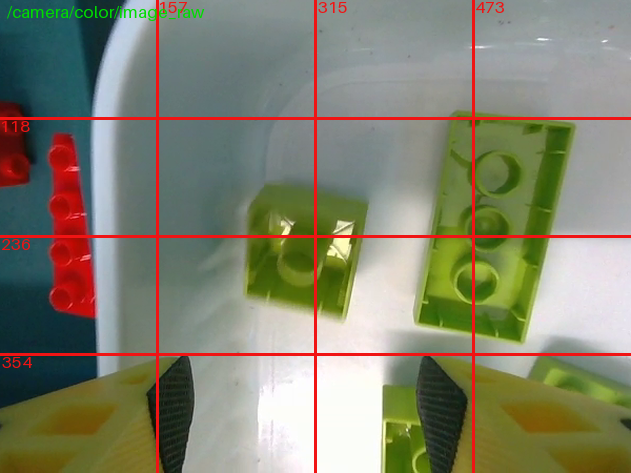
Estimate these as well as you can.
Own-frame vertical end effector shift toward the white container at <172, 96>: Up.
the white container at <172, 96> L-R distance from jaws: Left 2.9 centimetres.
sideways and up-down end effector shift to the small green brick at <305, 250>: Right 0.0 centimetres, up 1.2 centimetres.
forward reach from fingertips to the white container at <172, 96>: 2.5 centimetres.
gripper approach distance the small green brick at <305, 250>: 3.6 centimetres.
